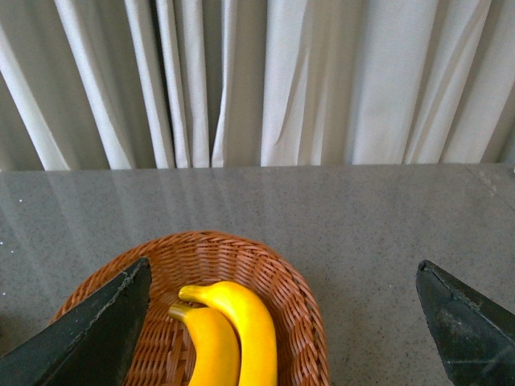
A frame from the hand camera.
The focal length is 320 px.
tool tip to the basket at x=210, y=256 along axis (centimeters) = 21.3
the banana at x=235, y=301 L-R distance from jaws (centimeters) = left: 3.1
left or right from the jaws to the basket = left
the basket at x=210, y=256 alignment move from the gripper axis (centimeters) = left: 6.4, down: 17.9
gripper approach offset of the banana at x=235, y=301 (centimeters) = 14.8
